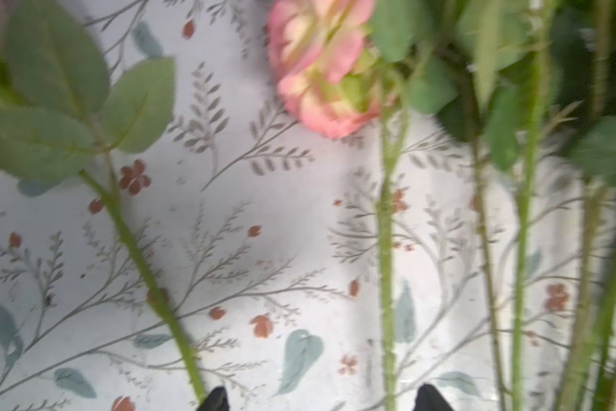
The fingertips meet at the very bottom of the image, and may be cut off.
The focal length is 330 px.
Estimate the straight-line distance from the gripper tips to the pink rose seen at (323, 10). (Unit: millimetres) Format: JSON
Answer:
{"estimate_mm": 141}
what correction lines the end effector up with the thick green flower stem seen at (111, 198)? horizontal and vertical
(Unit: millimetres) Format: JSON Use signs: + is right and down.
Answer:
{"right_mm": -109, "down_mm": -18}
If the hand keeps moving straight where it points, how far until the fingertips are level with the thick green flower stem seen at (111, 198), in millimetres? Format: JSON
Answer:
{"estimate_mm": 100}
